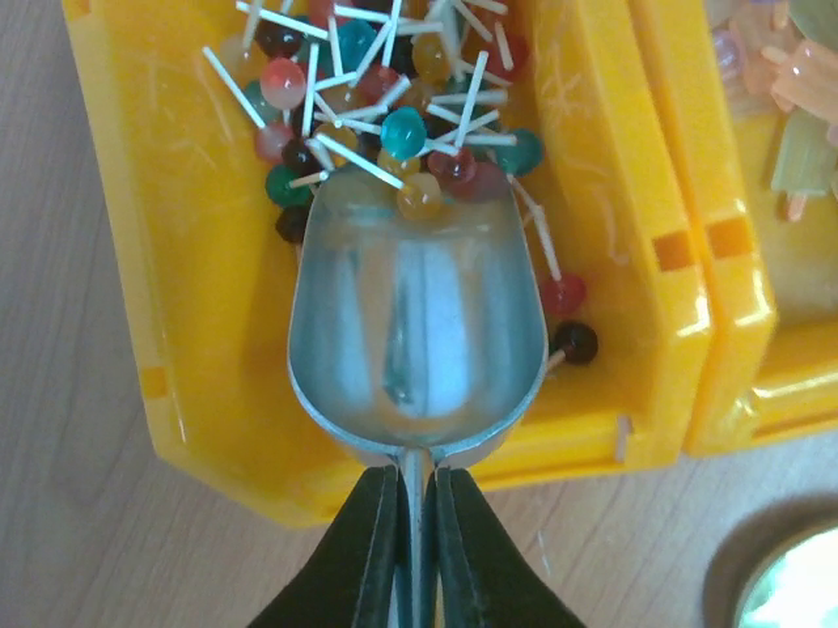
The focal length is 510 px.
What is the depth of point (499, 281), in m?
0.14
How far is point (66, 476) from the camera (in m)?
0.21
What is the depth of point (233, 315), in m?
0.14
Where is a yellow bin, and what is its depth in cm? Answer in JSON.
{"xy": [207, 271], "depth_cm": 13.6}
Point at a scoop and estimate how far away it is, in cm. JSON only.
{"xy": [417, 343], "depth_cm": 12.7}
